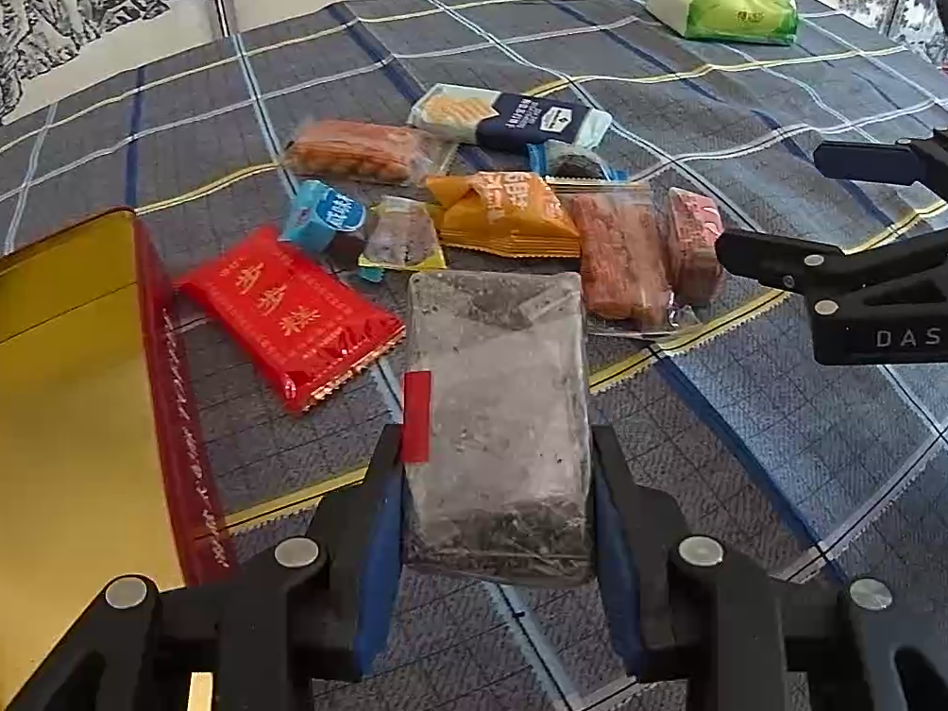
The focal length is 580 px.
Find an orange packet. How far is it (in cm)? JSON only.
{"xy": [496, 213], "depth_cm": 26.7}
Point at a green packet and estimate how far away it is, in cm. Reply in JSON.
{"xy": [701, 0], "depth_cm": 46.8}
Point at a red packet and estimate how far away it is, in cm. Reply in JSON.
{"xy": [307, 332], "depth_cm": 23.7}
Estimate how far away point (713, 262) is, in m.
0.247
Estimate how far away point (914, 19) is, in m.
1.143
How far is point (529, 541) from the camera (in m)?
0.093
